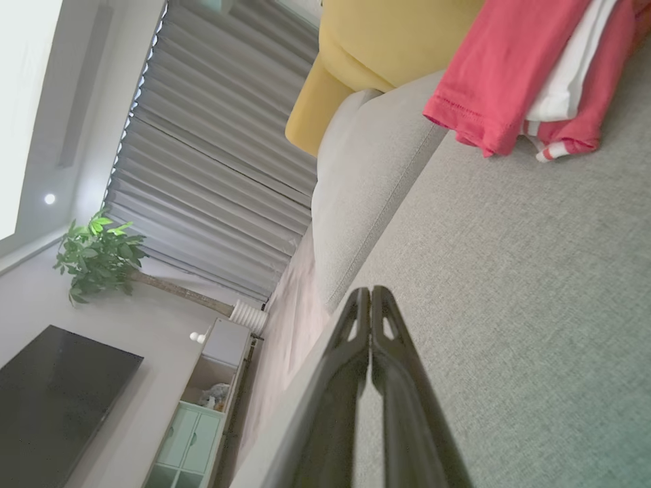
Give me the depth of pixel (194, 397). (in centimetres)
265.5
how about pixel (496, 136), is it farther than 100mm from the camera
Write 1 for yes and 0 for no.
1
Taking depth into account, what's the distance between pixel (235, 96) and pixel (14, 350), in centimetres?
270.7
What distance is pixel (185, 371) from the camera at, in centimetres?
287.8
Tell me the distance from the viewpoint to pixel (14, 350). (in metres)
2.434
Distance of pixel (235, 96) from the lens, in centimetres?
345.0
